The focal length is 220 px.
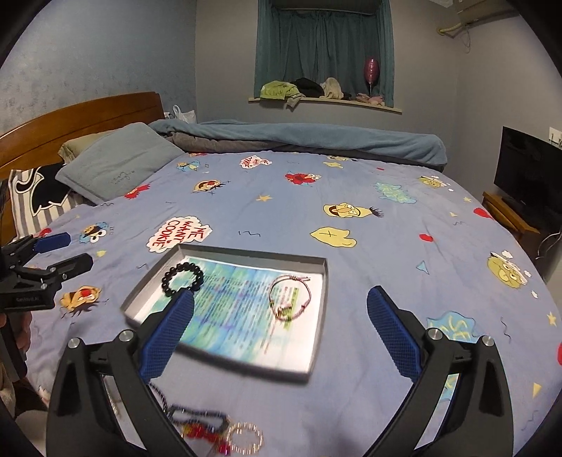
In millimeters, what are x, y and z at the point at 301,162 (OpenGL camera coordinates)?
(107, 311, -959)

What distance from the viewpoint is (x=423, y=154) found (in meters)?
0.915

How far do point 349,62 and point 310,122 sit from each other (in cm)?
114.4

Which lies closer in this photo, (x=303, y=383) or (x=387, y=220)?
(x=303, y=383)

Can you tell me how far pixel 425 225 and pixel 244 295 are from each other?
1.559 ft

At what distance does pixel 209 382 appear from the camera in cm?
20.3

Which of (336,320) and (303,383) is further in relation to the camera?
(336,320)

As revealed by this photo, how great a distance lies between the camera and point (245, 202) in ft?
2.038

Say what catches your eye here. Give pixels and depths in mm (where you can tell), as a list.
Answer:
- black bead bracelet (182, 281)
- pink cord bracelet (290, 296)
- grey tray (322, 309): 267 mm

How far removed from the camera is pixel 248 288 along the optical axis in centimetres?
34.2

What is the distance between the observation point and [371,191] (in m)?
0.668

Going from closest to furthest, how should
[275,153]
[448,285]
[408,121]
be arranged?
[448,285] → [275,153] → [408,121]

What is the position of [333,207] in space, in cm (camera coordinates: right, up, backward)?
(15.2, 6.4, -57.4)

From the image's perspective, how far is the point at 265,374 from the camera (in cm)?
21.1

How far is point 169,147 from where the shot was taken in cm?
111.4

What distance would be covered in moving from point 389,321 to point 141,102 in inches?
76.40

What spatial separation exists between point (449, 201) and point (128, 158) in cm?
140.0

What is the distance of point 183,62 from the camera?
1638mm
